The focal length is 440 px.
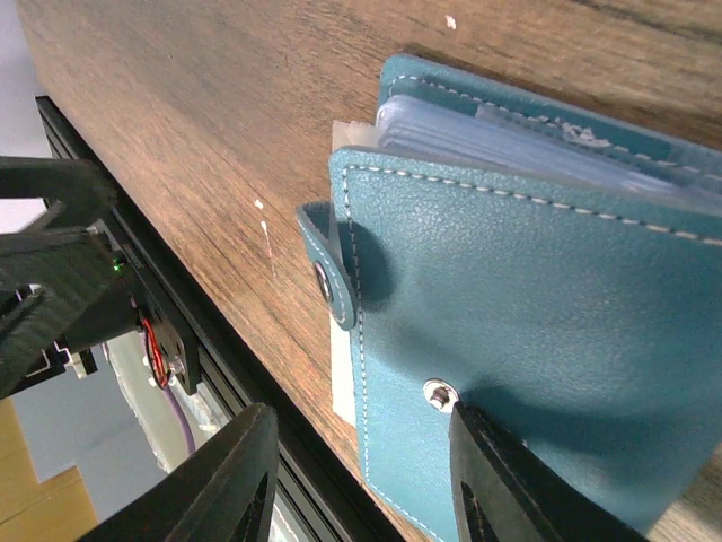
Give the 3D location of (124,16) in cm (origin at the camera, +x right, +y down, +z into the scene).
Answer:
(-11.1, -12.1, 20.7)

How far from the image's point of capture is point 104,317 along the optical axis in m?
0.33

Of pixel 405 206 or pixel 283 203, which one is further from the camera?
pixel 283 203

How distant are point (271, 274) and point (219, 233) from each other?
0.149 ft

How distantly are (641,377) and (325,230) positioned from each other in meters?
0.06

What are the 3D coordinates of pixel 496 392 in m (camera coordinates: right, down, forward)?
(0.026, 0.023, 0.083)

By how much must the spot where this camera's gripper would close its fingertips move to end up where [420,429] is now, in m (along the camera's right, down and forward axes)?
(0.013, 0.004, 0.010)

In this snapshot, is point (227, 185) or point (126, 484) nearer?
point (227, 185)

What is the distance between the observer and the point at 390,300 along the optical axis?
91 millimetres

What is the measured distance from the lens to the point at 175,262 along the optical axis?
32.5 centimetres

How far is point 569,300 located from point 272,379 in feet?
0.67

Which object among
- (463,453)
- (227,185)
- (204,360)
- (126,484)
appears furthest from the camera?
(126,484)

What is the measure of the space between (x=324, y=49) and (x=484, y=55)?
0.157ft

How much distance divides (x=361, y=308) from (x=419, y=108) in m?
0.04

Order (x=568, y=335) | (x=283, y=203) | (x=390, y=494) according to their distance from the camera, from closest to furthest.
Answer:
1. (x=568, y=335)
2. (x=390, y=494)
3. (x=283, y=203)

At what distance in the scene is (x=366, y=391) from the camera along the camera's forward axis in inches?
4.44

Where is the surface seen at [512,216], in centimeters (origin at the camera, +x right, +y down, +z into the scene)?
(2.3, -0.8, 6.6)

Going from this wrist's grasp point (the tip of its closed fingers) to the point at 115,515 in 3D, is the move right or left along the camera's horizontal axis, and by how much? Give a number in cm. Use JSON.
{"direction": "left", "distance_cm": 3.2}

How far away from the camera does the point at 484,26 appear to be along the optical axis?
79mm

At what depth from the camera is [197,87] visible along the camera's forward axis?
0.17 metres

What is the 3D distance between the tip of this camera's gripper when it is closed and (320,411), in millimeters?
98

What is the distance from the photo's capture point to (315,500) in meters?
0.23

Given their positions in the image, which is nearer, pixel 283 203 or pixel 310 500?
pixel 283 203

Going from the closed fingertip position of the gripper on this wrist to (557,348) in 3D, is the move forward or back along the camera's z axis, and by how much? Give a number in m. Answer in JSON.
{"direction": "back", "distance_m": 0.025}

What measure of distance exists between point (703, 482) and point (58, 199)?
17.2cm

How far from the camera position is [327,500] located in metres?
0.22

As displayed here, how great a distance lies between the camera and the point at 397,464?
11.9 cm
